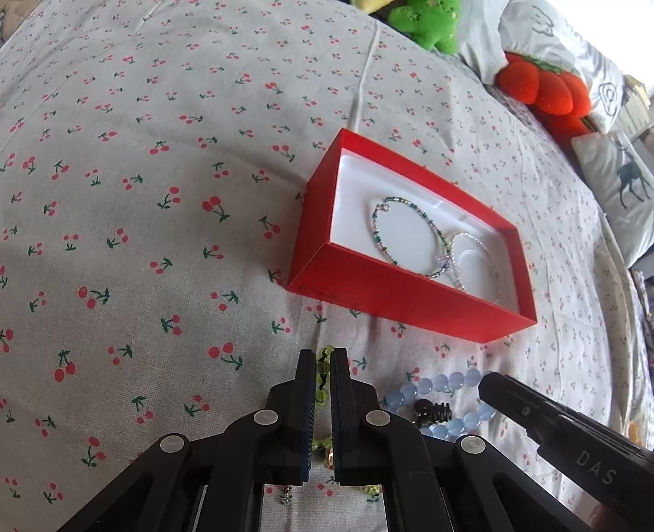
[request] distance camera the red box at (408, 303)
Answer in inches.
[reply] ~7 inches
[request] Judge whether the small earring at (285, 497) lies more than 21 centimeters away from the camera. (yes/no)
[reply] No
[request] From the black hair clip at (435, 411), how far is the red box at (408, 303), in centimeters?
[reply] ~7 centimeters
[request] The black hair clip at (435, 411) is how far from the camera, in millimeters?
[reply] ~168 millimeters
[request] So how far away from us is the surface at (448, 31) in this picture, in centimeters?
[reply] ~43 centimeters
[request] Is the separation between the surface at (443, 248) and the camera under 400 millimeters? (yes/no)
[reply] Yes
